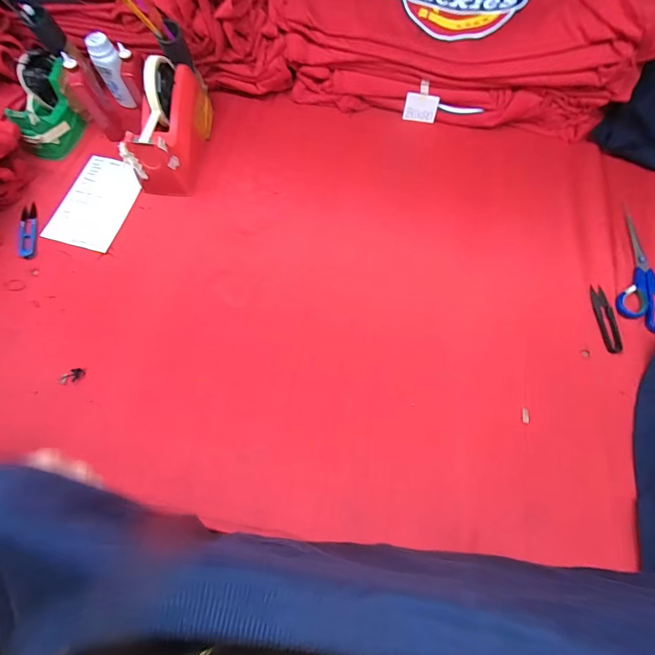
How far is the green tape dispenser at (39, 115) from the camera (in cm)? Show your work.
Edges: (23, 54), (63, 159)
Physical span ≈ 18.1 cm
Span in the image = √((63 - 23)² + (159 - 54)²) = 112 px
Focal length ≈ 350 px
Depth = focal length × physical span / span in the image = 350 × 18.1 / 112 = 56.6 cm
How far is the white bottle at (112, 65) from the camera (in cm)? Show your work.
Edges: (92, 32), (131, 109)
Physical span ≈ 13.8 cm
Span in the image = √((131 - 92)² + (109 - 32)²) = 86 px
Depth = focal length × physical span / span in the image = 350 × 13.8 / 86 = 56.2 cm
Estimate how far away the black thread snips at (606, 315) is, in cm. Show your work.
Edges: (595, 287), (617, 354)
Physical span ≈ 9.7 cm
Span in the image = √((617 - 595)² + (354 - 287)²) = 71 px
Depth = focal length × physical span / span in the image = 350 × 9.7 / 71 = 47.8 cm
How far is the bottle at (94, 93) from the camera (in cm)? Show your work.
Edges: (64, 52), (116, 141)
Physical span ≈ 16.2 cm
Span in the image = √((116 - 64)² + (141 - 52)²) = 103 px
Depth = focal length × physical span / span in the image = 350 × 16.2 / 103 = 55.0 cm
